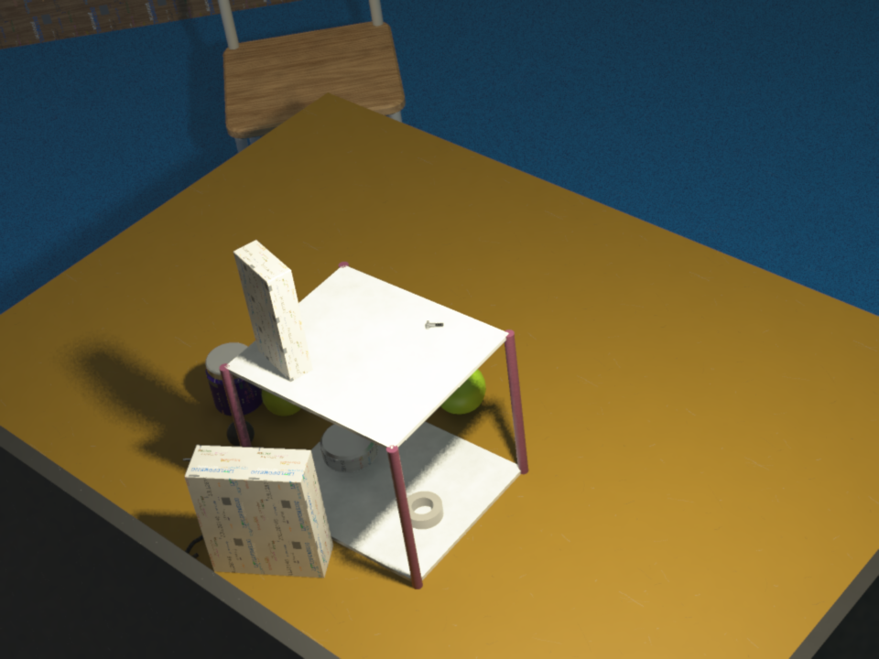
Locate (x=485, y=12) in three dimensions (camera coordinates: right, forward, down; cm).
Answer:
(14.7, 494.7, -100.9)

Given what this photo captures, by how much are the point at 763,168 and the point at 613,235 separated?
1.583 metres

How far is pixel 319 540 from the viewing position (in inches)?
85.28

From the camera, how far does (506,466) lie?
7.589ft

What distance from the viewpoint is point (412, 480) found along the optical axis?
2.313 m

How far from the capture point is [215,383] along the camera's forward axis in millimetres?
2423

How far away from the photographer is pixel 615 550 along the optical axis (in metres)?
2.178

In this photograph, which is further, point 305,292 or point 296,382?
point 305,292

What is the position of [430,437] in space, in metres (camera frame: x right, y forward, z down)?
(-0.013, 2.375, 0.166)

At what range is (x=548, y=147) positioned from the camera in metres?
4.348

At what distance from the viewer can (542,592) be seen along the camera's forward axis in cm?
213.6

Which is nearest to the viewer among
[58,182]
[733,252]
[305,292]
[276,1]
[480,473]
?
[480,473]

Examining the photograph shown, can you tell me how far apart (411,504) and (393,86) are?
70.22 inches

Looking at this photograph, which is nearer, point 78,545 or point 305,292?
point 78,545

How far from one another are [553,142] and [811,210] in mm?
764

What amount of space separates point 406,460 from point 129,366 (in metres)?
0.545

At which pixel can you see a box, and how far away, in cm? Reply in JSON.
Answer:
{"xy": [260, 510], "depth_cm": 212.1}

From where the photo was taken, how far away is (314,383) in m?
2.101
